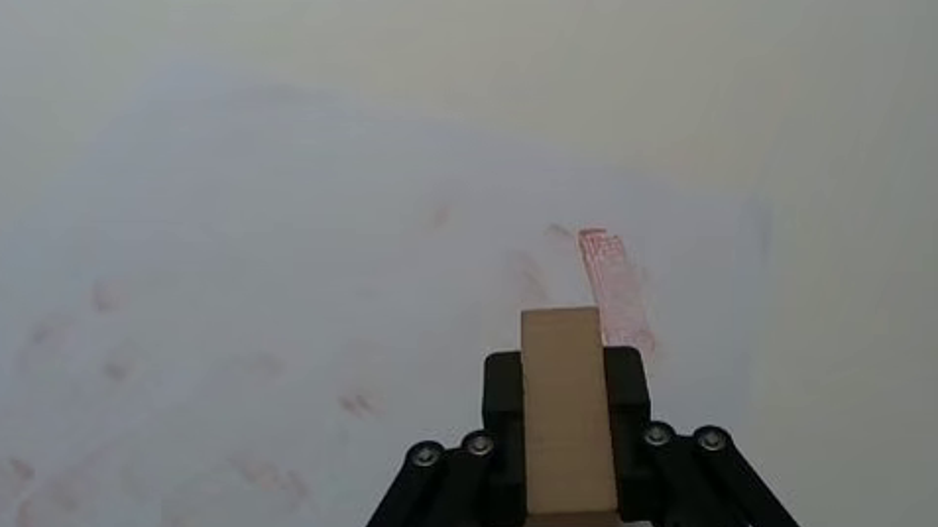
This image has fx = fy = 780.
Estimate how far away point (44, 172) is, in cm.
23.9
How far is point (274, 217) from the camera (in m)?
0.231
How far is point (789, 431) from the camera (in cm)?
19.8
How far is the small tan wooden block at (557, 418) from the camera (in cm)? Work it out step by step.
Real span ~ 1.6 cm
Edge pixels: (526, 420), (608, 415)
Span in pixels = sqrt((608 - 526)**2 + (420 - 415)**2) = 82 px
Distance from the camera = focal length * real span / span in pixels = 780 * 1.6 / 82 = 15.2 cm
